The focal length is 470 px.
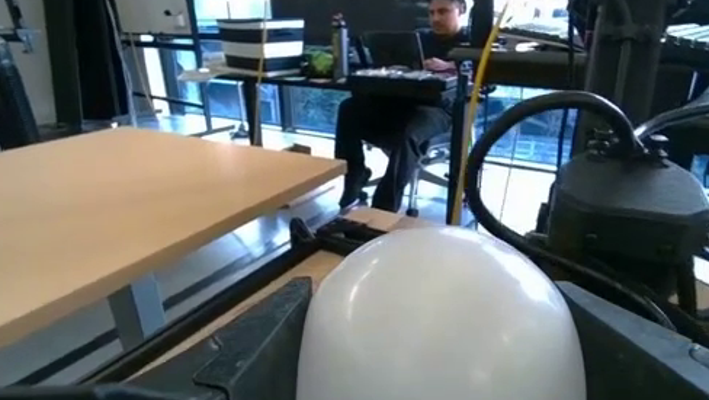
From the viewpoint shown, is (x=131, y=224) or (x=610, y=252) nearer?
(x=610, y=252)

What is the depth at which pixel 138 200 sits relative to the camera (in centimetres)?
70.1

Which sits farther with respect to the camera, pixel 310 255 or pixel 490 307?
pixel 310 255

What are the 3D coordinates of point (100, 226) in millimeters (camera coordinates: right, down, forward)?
(-326, 34, 621)

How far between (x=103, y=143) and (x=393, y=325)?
1.03 m

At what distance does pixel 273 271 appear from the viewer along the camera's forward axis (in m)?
0.61

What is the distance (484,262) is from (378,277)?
20mm

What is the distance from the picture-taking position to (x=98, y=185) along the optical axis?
755mm

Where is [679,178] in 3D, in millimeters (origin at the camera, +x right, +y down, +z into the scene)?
(149, -10, 208)

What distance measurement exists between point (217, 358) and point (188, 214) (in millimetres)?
617

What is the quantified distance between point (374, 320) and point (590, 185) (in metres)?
0.17

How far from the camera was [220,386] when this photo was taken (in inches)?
2.40

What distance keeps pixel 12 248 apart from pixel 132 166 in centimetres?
28.7

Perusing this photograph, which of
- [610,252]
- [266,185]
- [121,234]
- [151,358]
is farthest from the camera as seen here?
[266,185]

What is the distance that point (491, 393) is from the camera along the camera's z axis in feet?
0.24

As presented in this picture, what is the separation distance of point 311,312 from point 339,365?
1.4 centimetres

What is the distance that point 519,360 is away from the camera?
76 millimetres

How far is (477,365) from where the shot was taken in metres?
0.07

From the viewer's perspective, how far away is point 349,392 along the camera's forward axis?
79mm

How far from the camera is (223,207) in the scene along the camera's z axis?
0.67 metres

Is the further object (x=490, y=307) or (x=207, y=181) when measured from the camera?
(x=207, y=181)

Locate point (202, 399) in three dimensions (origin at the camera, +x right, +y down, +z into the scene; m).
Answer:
(-0.018, 0.024, 0.056)

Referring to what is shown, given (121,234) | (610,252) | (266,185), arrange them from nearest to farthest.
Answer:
(610,252) < (121,234) < (266,185)
